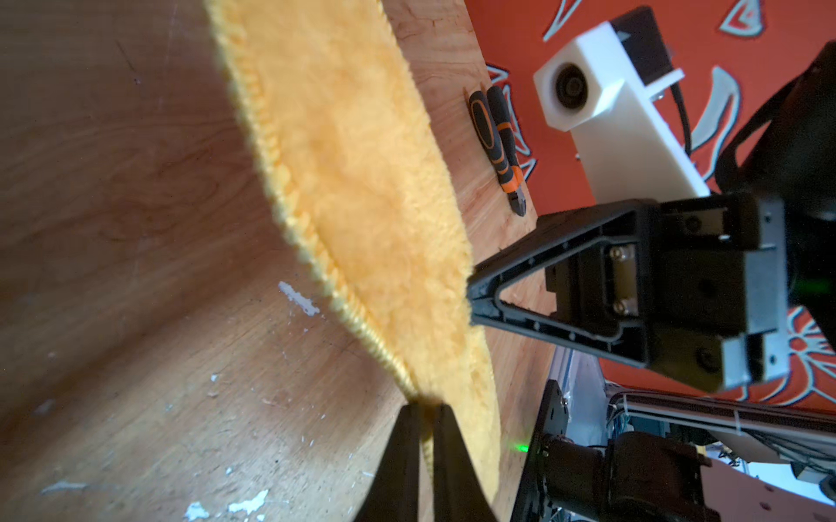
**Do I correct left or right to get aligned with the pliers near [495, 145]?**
Right.

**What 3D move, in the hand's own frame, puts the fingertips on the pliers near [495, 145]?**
Right: 8.5 centimetres, then up: 3.9 centimetres, then forward: 29.5 centimetres.

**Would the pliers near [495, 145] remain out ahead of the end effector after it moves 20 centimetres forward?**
Yes.

